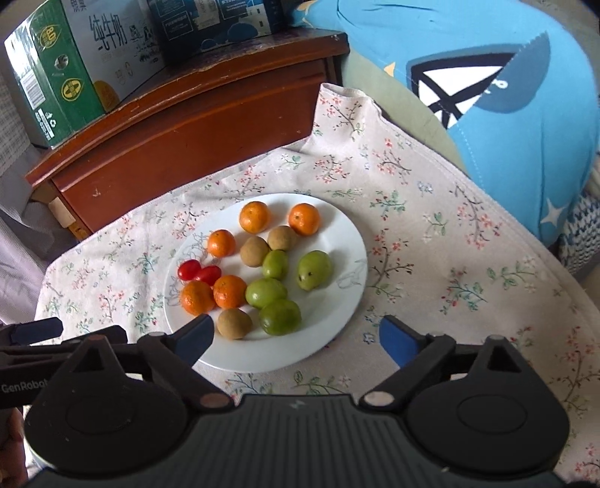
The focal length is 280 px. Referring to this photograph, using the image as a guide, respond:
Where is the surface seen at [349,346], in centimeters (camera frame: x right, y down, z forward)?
(4.2, 7.4, 21.0)

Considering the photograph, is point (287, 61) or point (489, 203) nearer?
point (489, 203)

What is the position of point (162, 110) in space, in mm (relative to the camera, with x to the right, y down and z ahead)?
(-168, -178, 288)

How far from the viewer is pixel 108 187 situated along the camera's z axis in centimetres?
33.7

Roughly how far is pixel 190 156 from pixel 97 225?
0.201 meters

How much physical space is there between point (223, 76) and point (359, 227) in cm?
23.5

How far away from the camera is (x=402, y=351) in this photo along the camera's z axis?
108 millimetres

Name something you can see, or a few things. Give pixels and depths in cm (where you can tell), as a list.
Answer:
- white plate (337,233): 27.4 cm
- blue shark cushion (506,94): 11.2 cm
- green carton (63,71)
- brown wooden cabinet (180,127): 31.6 cm
- blue box (213,22): 37.3 cm

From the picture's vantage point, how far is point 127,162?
0.323m

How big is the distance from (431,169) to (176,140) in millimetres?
309

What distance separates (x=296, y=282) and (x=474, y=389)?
0.207 meters

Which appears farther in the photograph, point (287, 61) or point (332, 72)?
point (332, 72)

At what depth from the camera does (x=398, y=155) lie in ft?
0.825

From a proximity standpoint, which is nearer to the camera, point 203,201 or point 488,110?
point 488,110

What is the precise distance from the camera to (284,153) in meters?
0.371

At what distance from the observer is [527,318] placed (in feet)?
0.523

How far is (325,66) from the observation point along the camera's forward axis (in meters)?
0.310

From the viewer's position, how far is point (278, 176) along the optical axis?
1.195ft
